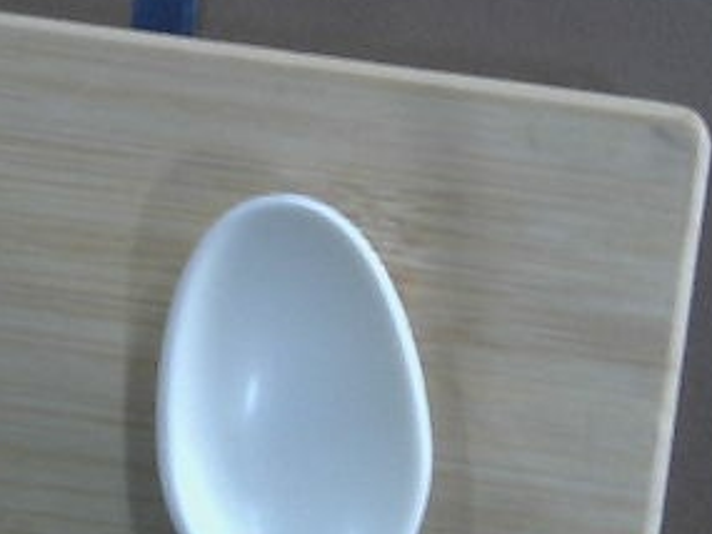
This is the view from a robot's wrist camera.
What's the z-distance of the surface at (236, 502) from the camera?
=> roughly 5.7 in
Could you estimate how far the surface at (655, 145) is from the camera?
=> roughly 6.0 in
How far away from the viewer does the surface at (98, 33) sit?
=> roughly 5.8 in
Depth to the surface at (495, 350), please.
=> roughly 6.0 in
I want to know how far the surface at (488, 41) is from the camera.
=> roughly 6.5 in
